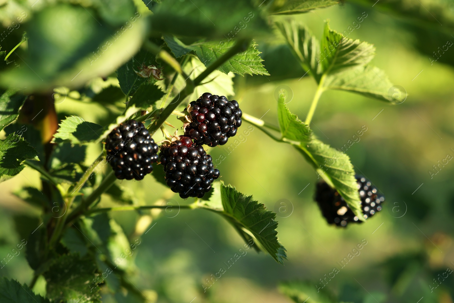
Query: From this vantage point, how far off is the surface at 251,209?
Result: Somewhere near 162 millimetres.
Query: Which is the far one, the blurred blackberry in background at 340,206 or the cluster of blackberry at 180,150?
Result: The blurred blackberry in background is further.
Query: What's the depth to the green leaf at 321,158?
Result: Estimated at 180 millimetres.
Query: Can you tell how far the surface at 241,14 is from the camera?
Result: 108 millimetres, roughly.
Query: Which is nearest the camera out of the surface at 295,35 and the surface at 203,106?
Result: Going with the surface at 203,106.
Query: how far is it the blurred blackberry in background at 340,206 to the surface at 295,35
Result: My estimate is 82 millimetres.
